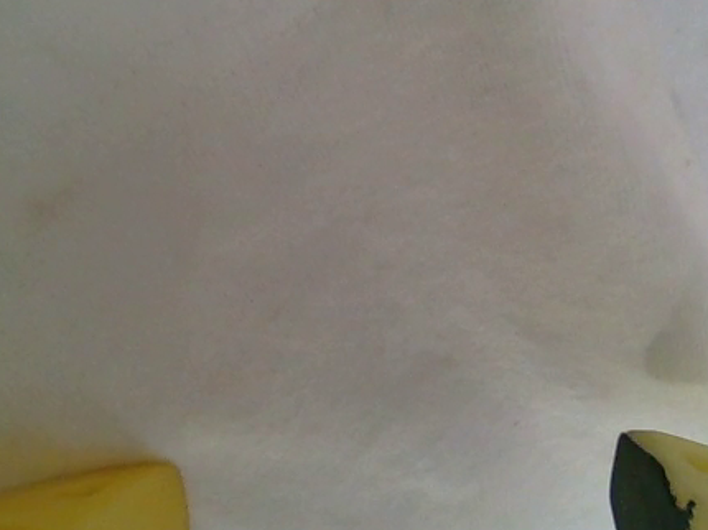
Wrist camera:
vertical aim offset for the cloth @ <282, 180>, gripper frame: 41mm up
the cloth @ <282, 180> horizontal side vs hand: left
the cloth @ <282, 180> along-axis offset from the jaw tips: 7mm
